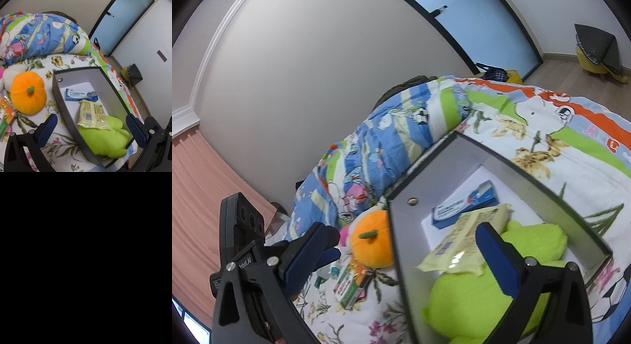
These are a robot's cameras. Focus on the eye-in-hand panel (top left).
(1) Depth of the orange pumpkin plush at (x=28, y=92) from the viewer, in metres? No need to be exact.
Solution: About 0.19 m.
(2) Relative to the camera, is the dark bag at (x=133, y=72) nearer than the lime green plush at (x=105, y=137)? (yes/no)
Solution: No.
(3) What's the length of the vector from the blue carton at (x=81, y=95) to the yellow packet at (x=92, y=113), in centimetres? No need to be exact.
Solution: About 10 cm.
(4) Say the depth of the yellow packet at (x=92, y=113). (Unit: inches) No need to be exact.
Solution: About 10 in.
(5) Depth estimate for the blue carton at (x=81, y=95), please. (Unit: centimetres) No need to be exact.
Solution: About 33 cm.
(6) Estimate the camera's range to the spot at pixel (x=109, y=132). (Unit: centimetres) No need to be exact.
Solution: About 21 cm.
